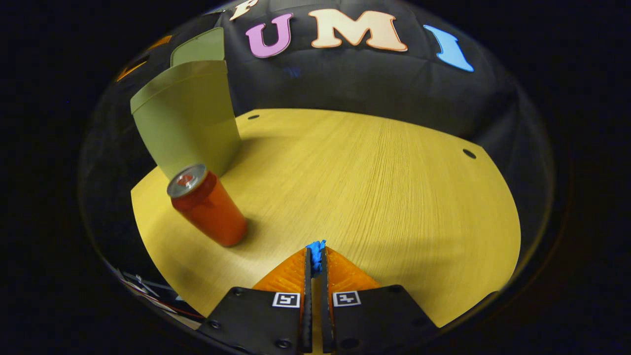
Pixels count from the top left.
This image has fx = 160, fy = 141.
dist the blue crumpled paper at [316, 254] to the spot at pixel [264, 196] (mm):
144
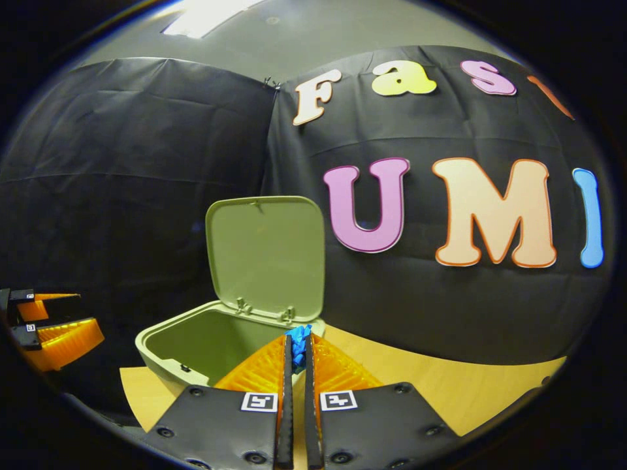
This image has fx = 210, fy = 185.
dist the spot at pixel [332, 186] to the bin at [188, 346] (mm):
612
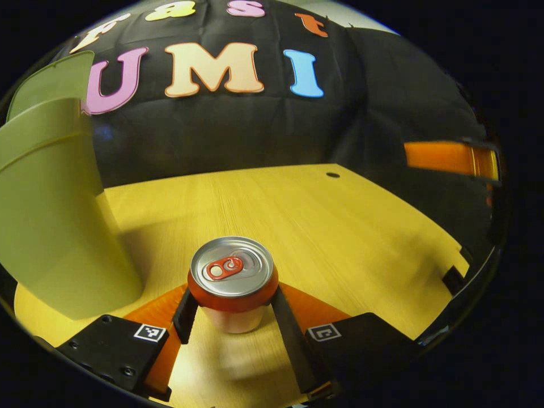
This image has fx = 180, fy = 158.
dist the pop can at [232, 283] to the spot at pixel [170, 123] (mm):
604
